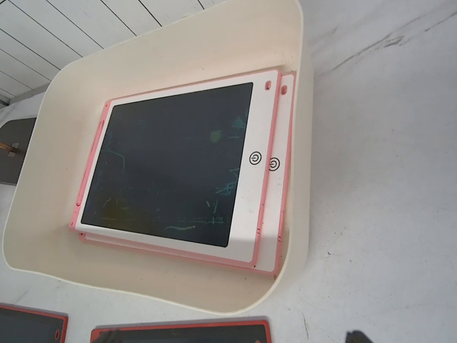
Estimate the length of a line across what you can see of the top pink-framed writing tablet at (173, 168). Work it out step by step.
Real size ≈ 18.8 cm
Edges: (162, 250), (185, 86)
Apparent size = √((185 − 162)² + (250 − 86)²) = 166 px
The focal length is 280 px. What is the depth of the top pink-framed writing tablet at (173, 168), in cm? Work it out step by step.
Distance from the camera = focal length × real size ÷ apparent size = 280 × 18.8 ÷ 166 = 31.7 cm
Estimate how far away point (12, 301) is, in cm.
42.7
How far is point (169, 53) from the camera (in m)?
0.339
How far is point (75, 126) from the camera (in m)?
0.427
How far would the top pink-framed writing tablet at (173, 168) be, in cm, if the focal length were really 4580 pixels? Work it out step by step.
Distance from the camera = focal length × real size ÷ apparent size = 4580 × 18.8 ÷ 166 = 518.7 cm
